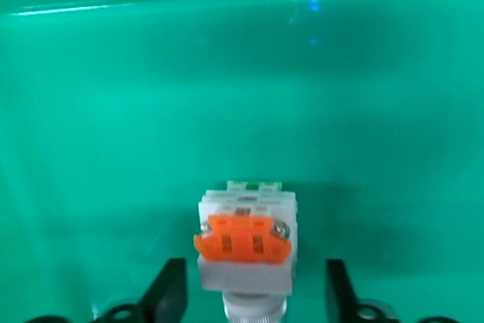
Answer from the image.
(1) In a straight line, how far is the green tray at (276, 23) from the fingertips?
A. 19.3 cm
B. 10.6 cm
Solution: B
